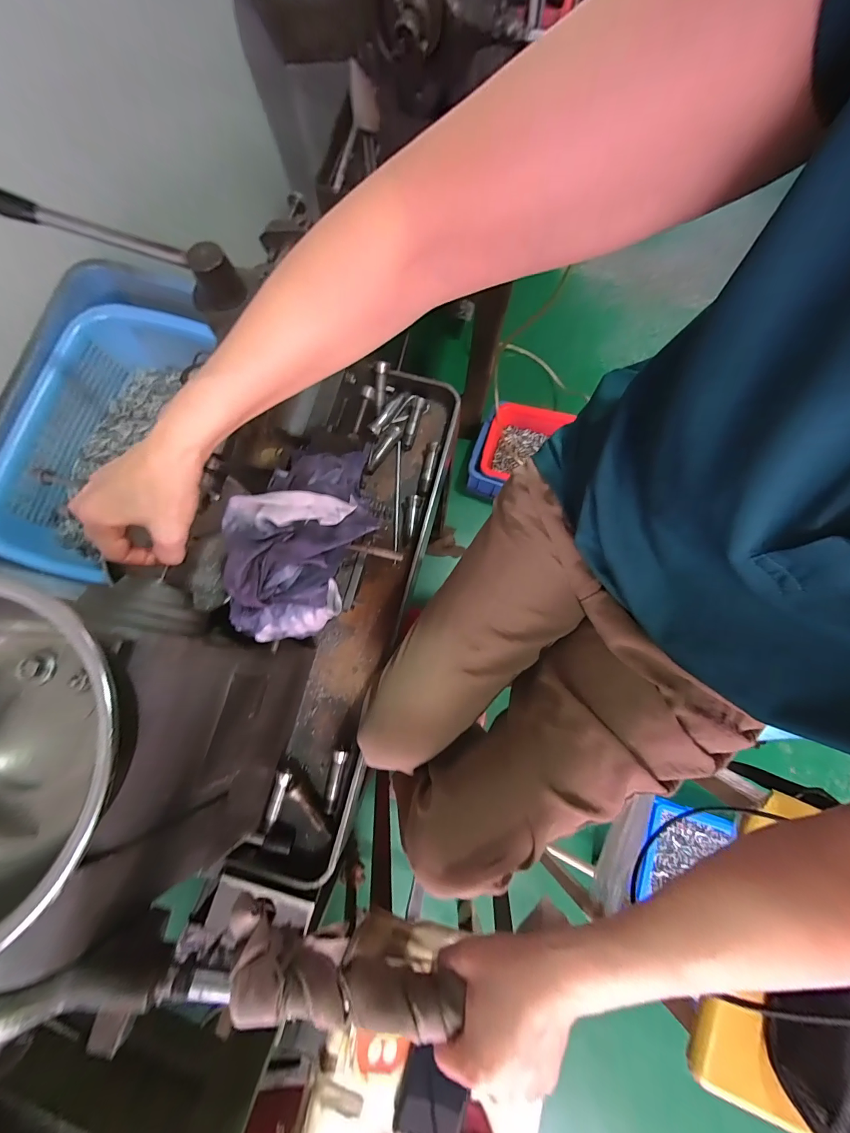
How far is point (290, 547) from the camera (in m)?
0.290
